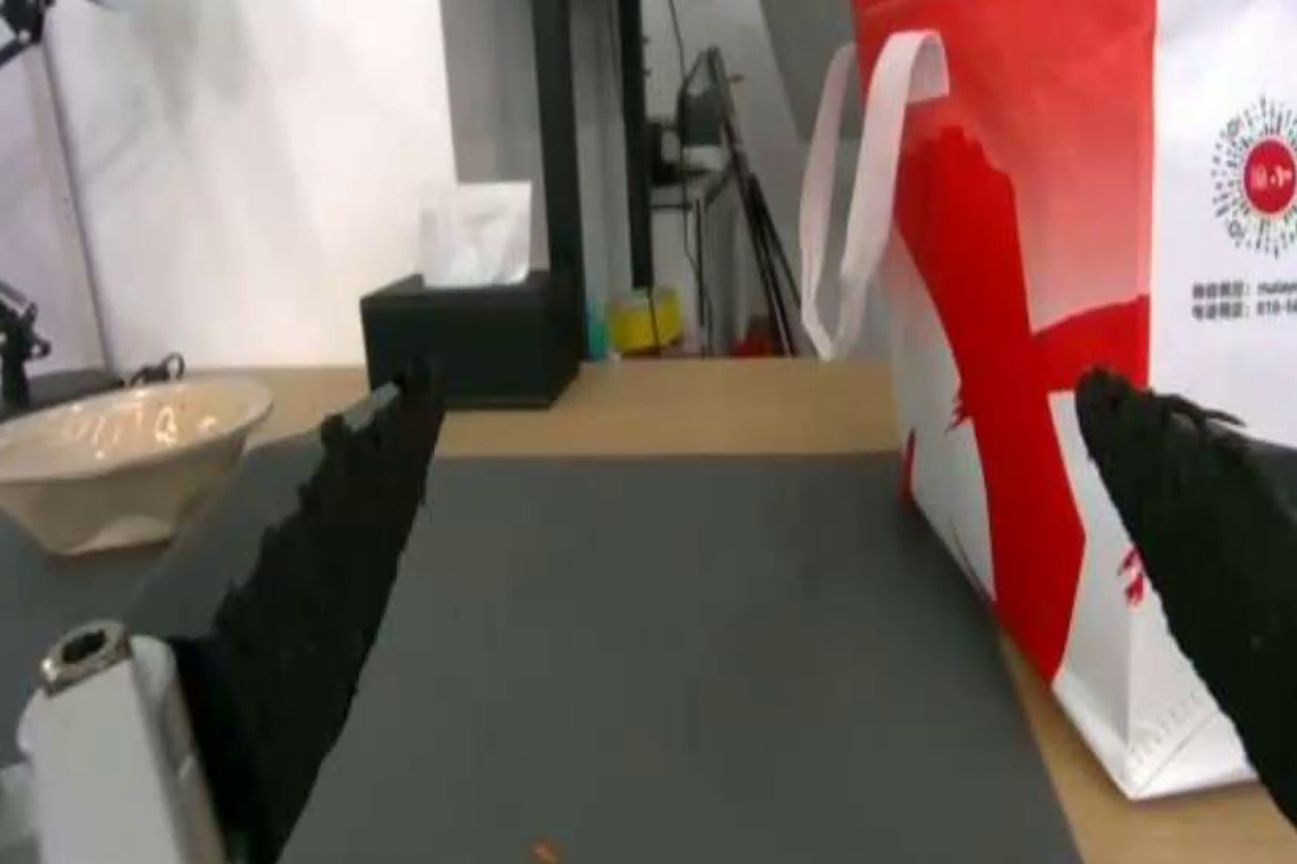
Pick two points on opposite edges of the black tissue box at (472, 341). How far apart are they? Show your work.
Actual size: about 22.7 cm
Opposite edges: (366, 347), (581, 336)
Size in the image = sqrt((581 - 366)^2 + (347 - 336)^2) = 215 px
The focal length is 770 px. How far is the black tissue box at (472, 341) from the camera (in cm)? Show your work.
Depth = focal length * actual size / size in the image = 770 * 22.7 / 215 = 81.3 cm
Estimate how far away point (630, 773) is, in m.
0.352
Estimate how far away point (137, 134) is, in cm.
96.5
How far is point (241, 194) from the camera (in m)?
0.964
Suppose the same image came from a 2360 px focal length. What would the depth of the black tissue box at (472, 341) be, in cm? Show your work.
Depth = focal length * actual size / size in the image = 2360 * 22.7 / 215 = 249.2 cm
